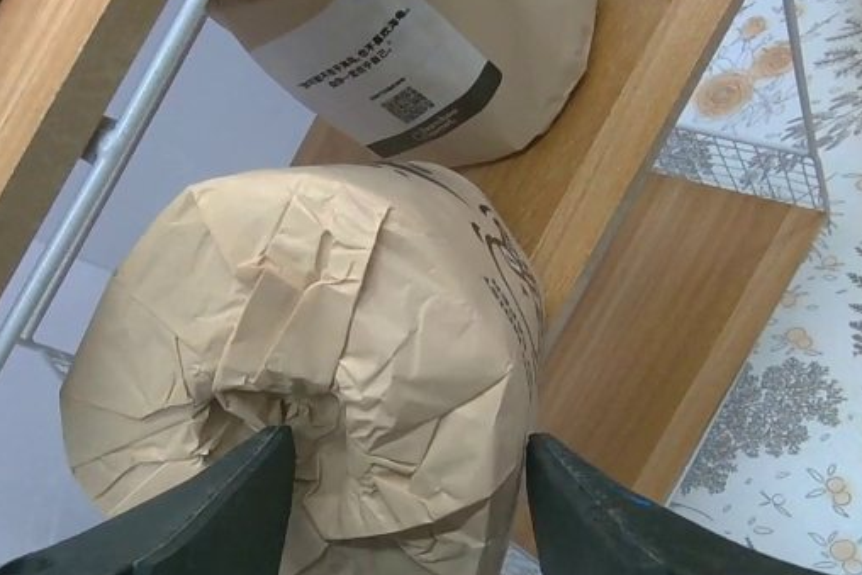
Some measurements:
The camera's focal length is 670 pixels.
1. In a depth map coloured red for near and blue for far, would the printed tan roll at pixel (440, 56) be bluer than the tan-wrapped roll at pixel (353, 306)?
yes
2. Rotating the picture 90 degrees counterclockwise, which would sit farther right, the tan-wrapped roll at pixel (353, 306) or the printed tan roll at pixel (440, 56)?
the tan-wrapped roll
